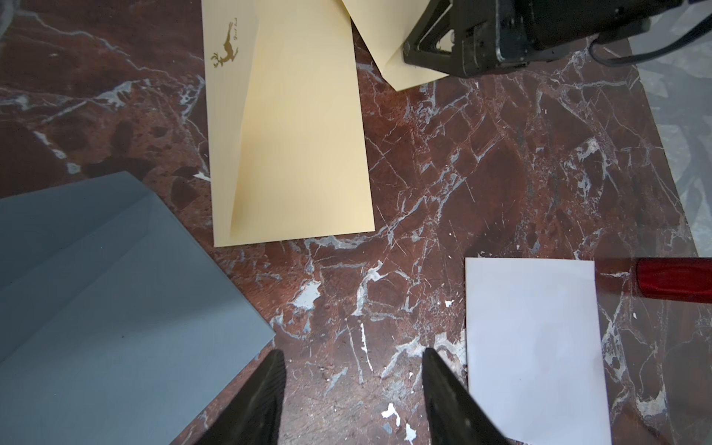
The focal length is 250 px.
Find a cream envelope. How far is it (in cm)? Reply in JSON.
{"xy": [293, 146], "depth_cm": 18.0}
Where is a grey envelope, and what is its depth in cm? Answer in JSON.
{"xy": [107, 300], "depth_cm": 13.5}
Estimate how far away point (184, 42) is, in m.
0.166
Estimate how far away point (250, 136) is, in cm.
17.1
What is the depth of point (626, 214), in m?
0.322
